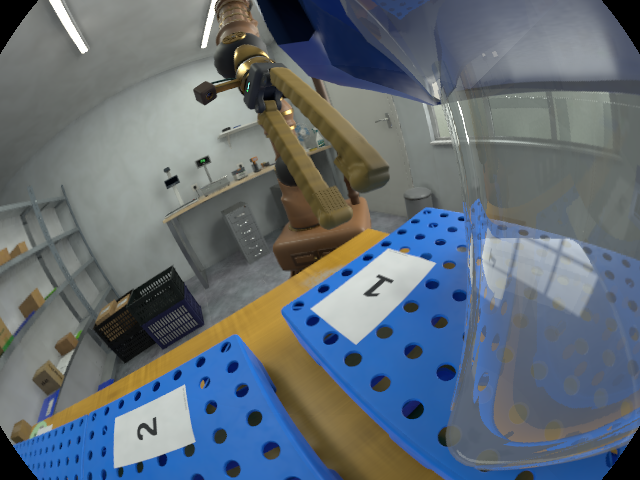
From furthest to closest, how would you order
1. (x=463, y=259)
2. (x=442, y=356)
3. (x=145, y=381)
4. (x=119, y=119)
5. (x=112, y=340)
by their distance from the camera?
(x=119, y=119), (x=112, y=340), (x=145, y=381), (x=463, y=259), (x=442, y=356)

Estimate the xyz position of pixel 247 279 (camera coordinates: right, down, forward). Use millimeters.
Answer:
(-724, 394, 2123)

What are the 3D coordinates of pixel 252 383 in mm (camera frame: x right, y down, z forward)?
(-81, 173, 222)

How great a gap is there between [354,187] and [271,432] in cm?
24.9

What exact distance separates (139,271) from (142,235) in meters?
0.481

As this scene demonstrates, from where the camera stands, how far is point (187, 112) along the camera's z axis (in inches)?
83.14

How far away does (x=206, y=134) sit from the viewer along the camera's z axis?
7.635 ft

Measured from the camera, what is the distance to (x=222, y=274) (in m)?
2.404

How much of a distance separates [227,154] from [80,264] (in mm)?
2498

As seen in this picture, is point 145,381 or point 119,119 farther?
point 119,119

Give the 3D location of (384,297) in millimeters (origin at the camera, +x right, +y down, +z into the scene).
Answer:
(88, 78, 289)

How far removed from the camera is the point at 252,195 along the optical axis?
9.366ft

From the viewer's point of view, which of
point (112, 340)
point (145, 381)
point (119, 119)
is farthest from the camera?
point (119, 119)

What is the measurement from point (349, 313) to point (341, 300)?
0.030 meters

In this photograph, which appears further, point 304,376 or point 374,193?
point 374,193

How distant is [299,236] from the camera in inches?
31.68

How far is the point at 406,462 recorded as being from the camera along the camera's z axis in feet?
0.468

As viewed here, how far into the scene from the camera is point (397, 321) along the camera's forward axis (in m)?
0.246

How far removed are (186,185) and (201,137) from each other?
0.630 m

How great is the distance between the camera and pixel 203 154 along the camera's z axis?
7.797 feet

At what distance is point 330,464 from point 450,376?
17.4cm

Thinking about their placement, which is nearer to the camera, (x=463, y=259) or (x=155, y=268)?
(x=463, y=259)

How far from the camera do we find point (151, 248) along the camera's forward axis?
2.253 meters
